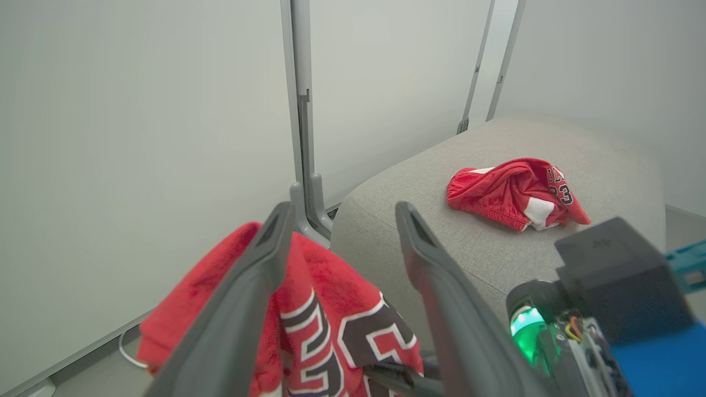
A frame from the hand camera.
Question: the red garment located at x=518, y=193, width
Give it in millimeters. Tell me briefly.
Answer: Roughly 114 mm.

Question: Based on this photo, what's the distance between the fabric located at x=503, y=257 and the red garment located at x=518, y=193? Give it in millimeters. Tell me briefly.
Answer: Around 104 mm, point to point.

